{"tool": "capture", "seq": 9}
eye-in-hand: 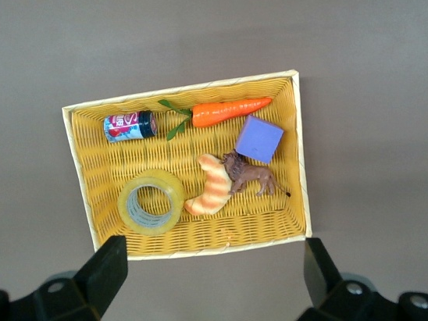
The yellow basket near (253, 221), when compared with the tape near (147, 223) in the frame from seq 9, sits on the right.
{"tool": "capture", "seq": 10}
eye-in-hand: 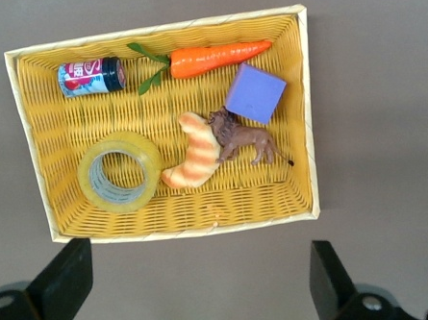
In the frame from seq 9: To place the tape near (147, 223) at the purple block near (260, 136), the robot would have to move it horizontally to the right in the image.
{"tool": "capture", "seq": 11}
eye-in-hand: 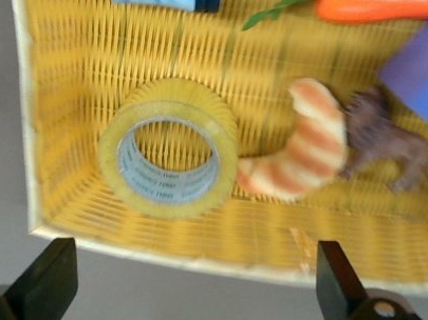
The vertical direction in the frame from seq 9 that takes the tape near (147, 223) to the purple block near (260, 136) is up.
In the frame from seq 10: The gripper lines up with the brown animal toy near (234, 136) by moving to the right.
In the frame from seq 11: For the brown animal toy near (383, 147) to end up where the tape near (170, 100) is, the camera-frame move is 170 mm left, 39 mm up and 28 mm back.
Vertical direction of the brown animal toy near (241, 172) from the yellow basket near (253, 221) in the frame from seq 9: up
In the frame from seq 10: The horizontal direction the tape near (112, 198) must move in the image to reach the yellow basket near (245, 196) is right.
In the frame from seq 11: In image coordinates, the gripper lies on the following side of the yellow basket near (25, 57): right.
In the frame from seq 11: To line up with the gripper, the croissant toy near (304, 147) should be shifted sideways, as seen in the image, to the left.
